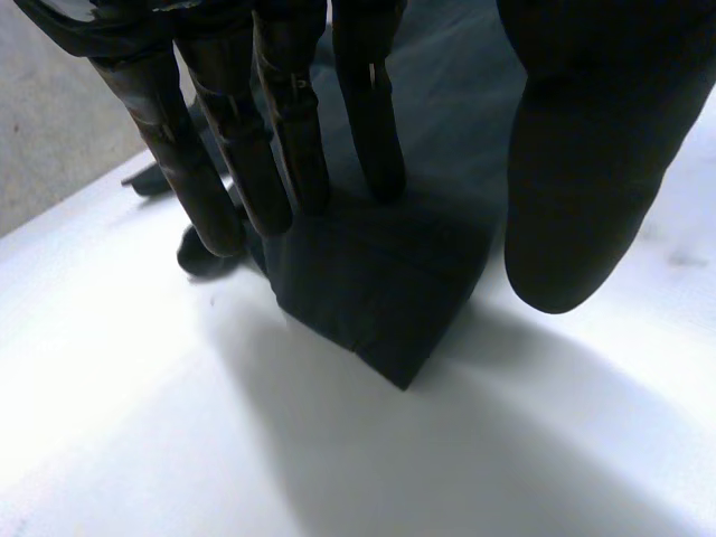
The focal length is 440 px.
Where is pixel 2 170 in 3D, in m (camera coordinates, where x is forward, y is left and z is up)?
(0.565, 0.463, 0.132)

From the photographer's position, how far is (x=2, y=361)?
0.869 ft

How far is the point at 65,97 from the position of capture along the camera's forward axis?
22.69 inches

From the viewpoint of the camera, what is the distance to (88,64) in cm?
57.8

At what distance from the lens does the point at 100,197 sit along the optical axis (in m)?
0.508

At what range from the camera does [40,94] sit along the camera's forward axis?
1.844 feet

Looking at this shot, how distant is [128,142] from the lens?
0.632 meters

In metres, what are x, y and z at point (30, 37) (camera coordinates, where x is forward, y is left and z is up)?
(0.540, 0.406, 0.291)

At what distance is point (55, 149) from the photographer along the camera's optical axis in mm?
588

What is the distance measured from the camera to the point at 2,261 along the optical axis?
1.425ft

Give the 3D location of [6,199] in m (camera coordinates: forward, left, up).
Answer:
(0.577, 0.468, 0.096)

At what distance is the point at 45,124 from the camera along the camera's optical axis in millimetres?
574
